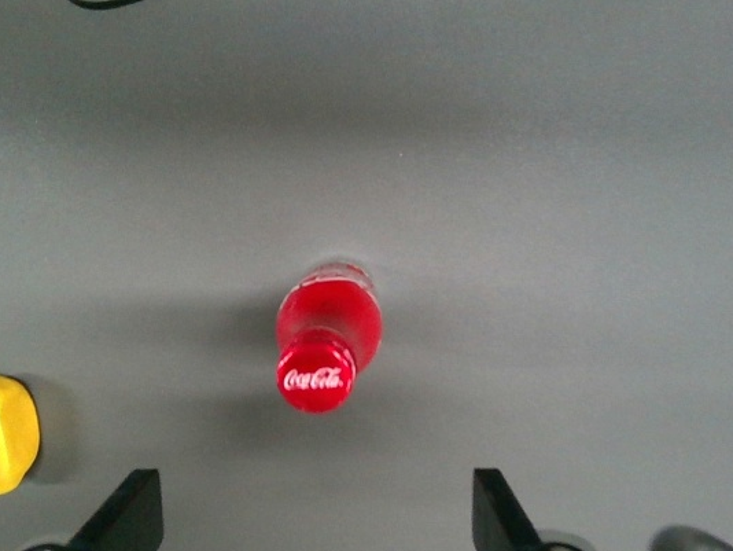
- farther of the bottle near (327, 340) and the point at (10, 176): the point at (10, 176)
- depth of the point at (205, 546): 37 cm
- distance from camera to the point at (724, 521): 38 cm
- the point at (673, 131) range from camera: 35 cm
